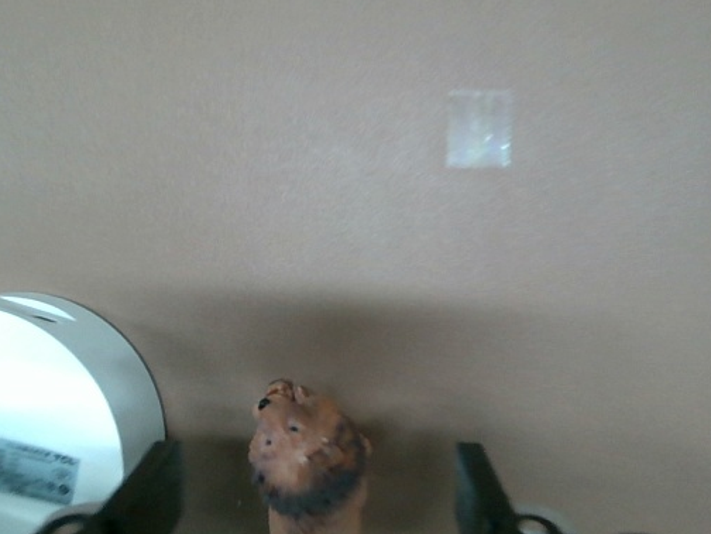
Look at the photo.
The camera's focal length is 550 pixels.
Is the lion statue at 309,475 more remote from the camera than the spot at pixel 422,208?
no

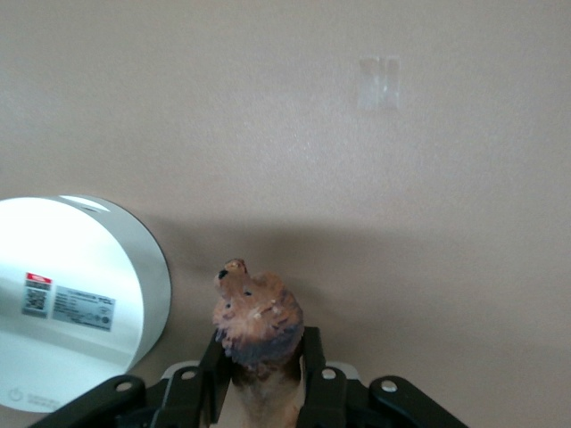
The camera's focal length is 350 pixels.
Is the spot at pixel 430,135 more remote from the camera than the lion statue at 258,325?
yes

